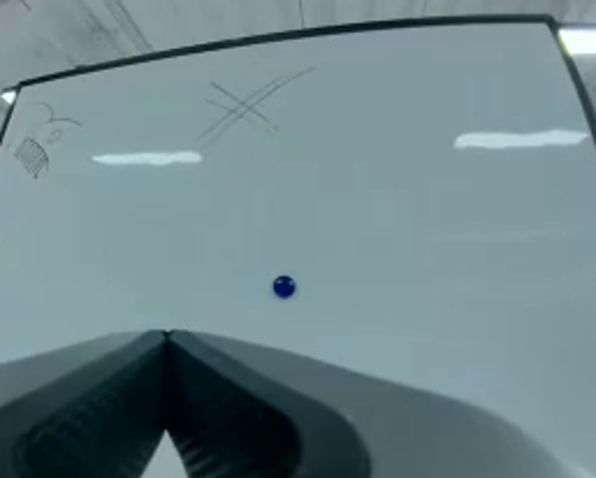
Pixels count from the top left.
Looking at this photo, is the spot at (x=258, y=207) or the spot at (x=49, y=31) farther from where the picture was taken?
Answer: spot at (x=49, y=31)
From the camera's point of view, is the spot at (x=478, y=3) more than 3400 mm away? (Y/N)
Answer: N
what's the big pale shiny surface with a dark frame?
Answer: it looks like a whiteboard with some marker scribbles on it.
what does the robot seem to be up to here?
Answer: the gripper seems to be reaching toward a small blue object on a whiteboard.
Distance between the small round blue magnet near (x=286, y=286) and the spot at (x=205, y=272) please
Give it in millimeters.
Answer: 118
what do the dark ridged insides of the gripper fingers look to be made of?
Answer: probably rubber or soft plastic
